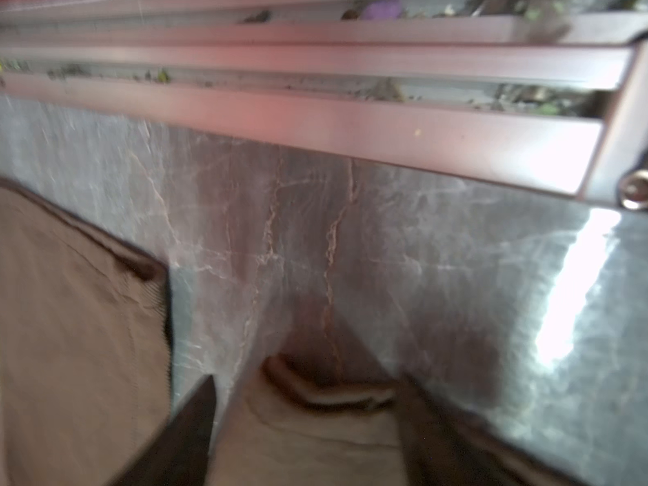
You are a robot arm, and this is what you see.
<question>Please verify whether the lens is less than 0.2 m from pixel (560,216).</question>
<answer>Yes</answer>
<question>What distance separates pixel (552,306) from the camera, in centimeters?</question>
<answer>8.1</answer>
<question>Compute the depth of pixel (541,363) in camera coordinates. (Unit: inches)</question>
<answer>3.3</answer>
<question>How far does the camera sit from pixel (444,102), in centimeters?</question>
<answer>10.1</answer>
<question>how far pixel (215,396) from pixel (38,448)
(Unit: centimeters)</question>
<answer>31.5</answer>
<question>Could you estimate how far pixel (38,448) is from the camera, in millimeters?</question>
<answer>248</answer>
